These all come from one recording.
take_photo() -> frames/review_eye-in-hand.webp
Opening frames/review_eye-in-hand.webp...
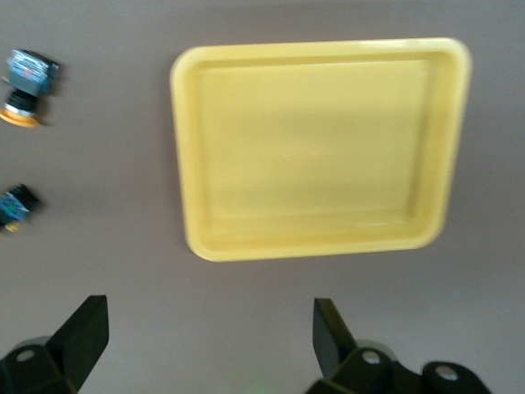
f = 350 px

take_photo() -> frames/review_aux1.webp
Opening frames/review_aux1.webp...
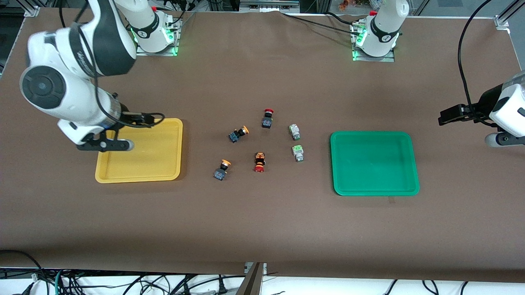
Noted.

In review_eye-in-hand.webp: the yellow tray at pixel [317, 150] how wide 13.4 inches.
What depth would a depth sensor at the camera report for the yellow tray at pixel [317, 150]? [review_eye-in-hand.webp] 17.5 inches.
